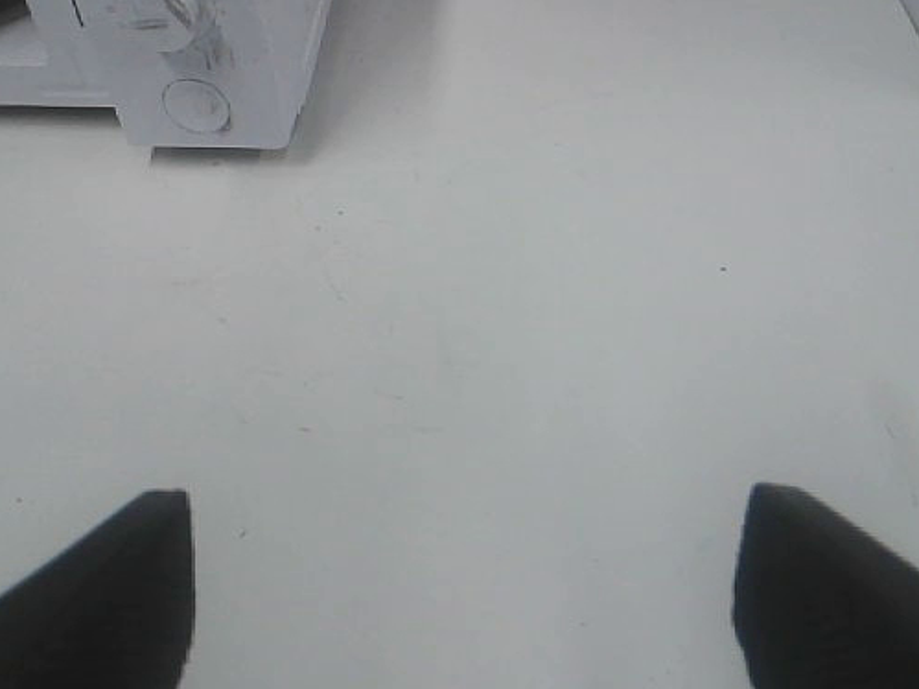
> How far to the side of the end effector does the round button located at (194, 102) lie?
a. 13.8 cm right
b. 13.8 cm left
b
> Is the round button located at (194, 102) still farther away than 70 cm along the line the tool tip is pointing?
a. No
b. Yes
a
